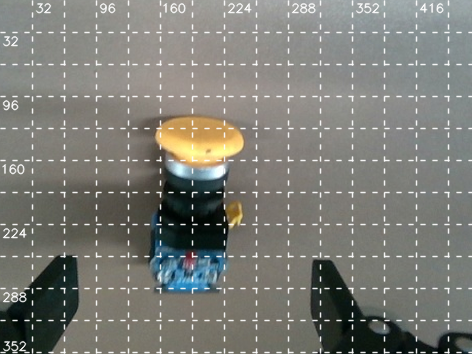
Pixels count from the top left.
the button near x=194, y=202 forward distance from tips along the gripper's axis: 11 millimeters
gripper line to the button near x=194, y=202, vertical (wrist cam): up by 31 millimeters
